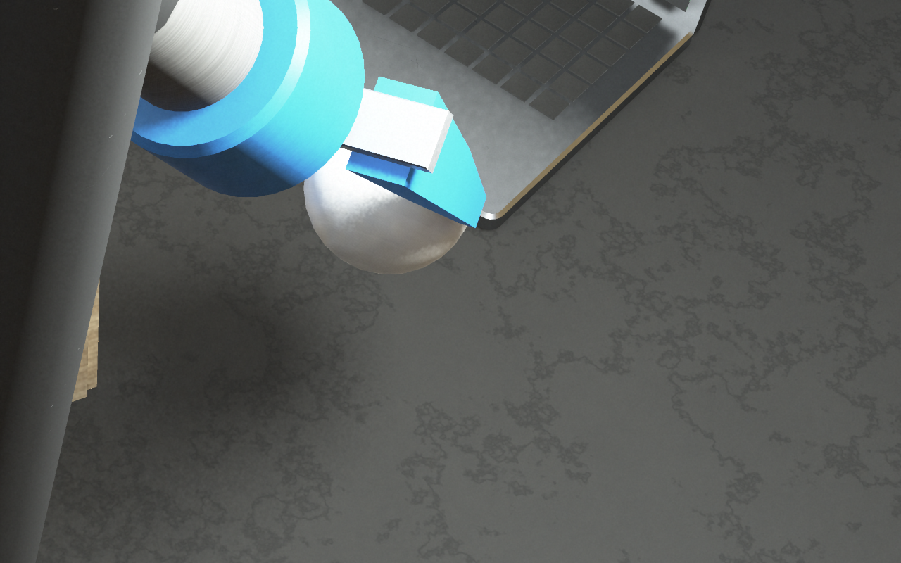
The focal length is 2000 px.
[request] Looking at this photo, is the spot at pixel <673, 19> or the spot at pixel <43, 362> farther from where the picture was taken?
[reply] the spot at pixel <673, 19>
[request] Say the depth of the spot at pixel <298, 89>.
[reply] 61.4 centimetres
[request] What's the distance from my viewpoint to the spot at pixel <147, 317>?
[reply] 95.9 centimetres
